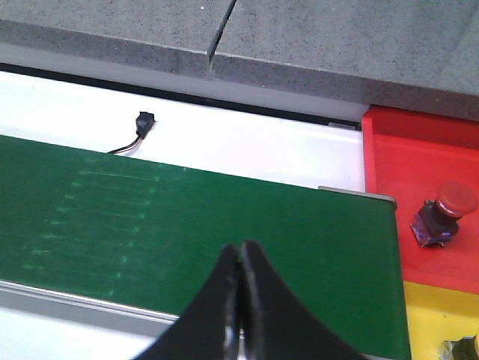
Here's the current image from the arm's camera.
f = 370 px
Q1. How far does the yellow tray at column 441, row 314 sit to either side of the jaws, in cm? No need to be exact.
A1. Maybe 20 cm to the right.

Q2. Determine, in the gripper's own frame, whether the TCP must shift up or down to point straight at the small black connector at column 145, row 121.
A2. Move the gripper down.

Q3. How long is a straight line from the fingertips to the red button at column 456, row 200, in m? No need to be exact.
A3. It measures 0.33 m.

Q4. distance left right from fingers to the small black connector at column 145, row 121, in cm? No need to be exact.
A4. Something like 13 cm to the left.

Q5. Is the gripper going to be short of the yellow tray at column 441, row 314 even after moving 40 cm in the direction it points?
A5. No.

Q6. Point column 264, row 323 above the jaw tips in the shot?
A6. No.

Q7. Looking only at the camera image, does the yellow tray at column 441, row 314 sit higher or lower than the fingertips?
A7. The yellow tray at column 441, row 314 is lower in the camera image.

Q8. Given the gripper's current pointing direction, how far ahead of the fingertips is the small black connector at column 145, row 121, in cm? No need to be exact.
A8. About 40 cm along the axis.

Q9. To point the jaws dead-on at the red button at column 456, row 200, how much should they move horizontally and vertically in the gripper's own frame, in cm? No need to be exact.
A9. The gripper should go 21 cm to the right and 8 cm down.

